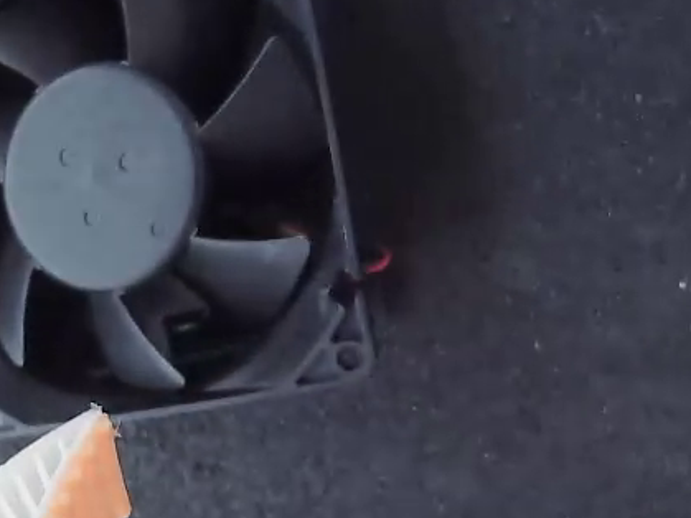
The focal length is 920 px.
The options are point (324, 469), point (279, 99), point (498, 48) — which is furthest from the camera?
point (324, 469)

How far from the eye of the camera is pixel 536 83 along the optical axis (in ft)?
0.596

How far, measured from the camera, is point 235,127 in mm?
162

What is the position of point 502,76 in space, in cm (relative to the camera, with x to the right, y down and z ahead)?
(3.2, -3.8, 18.2)

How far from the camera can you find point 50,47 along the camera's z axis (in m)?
0.163

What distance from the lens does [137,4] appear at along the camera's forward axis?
0.159 meters

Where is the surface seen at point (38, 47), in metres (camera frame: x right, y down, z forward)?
(-0.061, -0.042, 0.163)

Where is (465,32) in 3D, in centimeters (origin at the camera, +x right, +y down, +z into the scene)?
(2.4, -4.7, 18.1)

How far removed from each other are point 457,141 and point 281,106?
43mm

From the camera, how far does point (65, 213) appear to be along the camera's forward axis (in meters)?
0.165

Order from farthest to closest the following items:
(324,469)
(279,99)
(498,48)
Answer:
(324,469), (498,48), (279,99)

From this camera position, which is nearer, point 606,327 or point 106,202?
point 106,202

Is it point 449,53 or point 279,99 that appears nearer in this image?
point 279,99

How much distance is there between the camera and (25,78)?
16.5 cm

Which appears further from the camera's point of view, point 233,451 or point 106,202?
point 233,451

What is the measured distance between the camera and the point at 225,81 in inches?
6.46

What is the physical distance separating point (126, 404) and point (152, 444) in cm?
3.5

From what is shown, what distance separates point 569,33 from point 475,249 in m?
0.050

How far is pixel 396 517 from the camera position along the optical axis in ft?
0.665

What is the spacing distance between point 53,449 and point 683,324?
0.134 m

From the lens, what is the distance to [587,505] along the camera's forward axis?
0.197m

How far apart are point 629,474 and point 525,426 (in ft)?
0.090

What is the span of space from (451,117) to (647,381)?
7.2 cm
